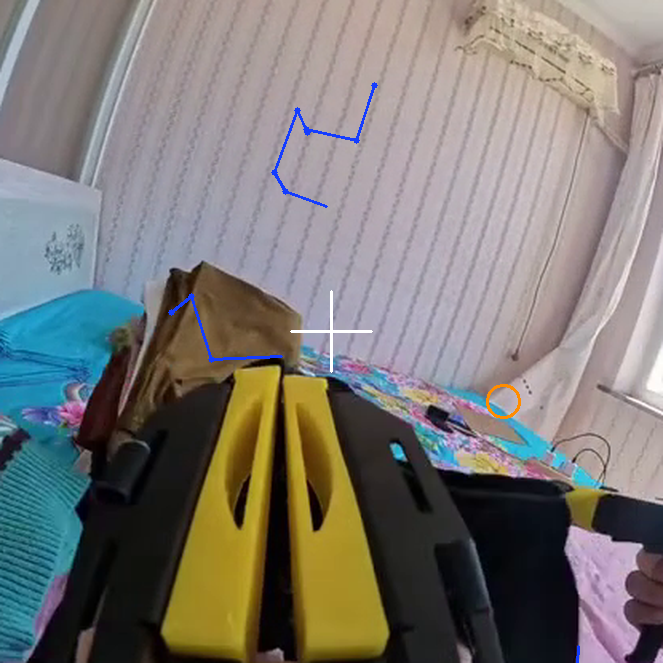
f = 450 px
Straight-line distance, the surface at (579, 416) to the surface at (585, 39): 2.70 m.
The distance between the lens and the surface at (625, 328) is 2.64 m.
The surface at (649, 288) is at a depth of 2.53 m.
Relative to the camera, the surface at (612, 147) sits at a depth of 2.83 m.
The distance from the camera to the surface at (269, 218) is 2.53 m.
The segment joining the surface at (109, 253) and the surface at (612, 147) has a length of 3.50 m.
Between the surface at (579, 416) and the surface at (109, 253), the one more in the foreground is the surface at (109, 253).
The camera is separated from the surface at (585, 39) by 2.64 m.
